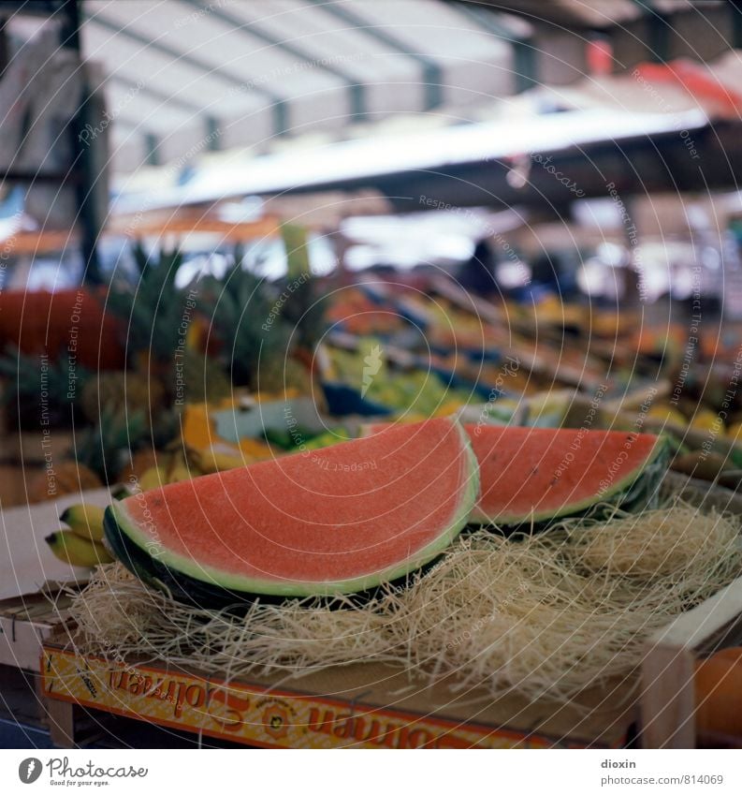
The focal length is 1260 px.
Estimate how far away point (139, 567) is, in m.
1.051
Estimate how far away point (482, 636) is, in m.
0.981
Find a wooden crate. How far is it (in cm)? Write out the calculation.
Pixel: (326, 707)
Edge pixels: (40, 688), (634, 726)
Apparent span = sqrt((634 - 40)^2 + (726 - 688)^2) = 595 px
Real span: about 45.6 cm
Distance = focal length * real span / apparent span = 1260 * 45.6 / 595 = 96.6 cm
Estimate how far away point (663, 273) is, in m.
1.314
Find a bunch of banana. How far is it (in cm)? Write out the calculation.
Pixel: (80, 537)
Edge pixels: (80, 565), (82, 503)
Apparent span = sqrt((82 - 80)^2 + (565 - 503)^2) = 62 px
Real span: about 5.8 cm
Distance = focal length * real span / apparent span = 1260 * 5.8 / 62 = 117.9 cm
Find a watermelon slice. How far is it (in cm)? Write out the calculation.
Pixel: (304, 520)
Edge pixels: (119, 556), (478, 483)
Apparent span = sqrt((478 - 119)^2 + (556 - 483)^2) = 366 px
Real span: about 32.1 cm
Distance = focal length * real span / apparent span = 1260 * 32.1 / 366 = 110.5 cm
